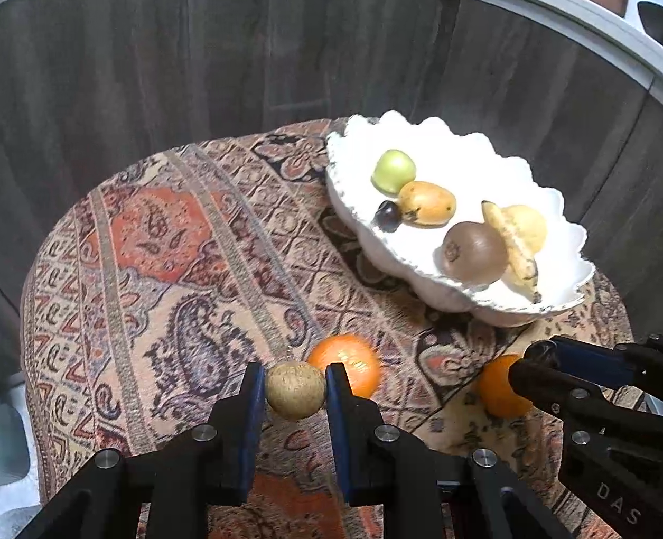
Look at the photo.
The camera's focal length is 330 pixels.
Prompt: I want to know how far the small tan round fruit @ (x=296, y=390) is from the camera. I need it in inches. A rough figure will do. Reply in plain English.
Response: Its depth is about 4 inches.

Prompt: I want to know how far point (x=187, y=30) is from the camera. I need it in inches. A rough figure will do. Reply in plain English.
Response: Its depth is about 11 inches.

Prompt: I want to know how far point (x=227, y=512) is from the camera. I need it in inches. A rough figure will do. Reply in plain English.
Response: Its depth is about 5 inches.

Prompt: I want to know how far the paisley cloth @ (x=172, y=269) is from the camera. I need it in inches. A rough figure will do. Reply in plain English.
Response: Its depth is about 9 inches.

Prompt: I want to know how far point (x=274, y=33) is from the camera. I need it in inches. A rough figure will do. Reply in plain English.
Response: Its depth is about 14 inches.

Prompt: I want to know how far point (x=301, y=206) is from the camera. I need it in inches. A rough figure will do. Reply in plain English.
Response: Its depth is about 12 inches.

